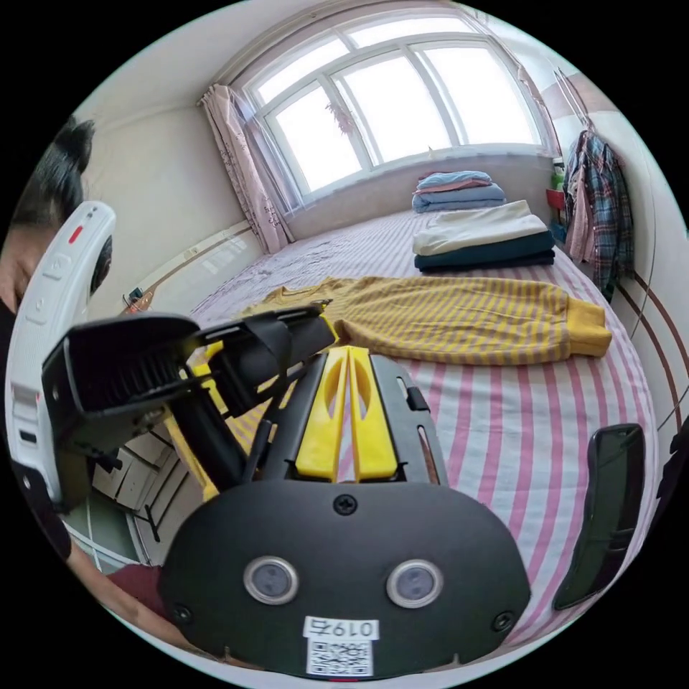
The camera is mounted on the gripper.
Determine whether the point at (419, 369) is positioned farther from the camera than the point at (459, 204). Nope
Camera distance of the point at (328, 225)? 2.33 m
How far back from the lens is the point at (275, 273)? 1.49 m
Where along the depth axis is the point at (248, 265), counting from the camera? 2.46 m
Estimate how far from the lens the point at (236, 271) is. 2.31 m
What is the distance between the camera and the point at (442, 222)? 0.64 m
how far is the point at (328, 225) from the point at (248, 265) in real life 1.22 m
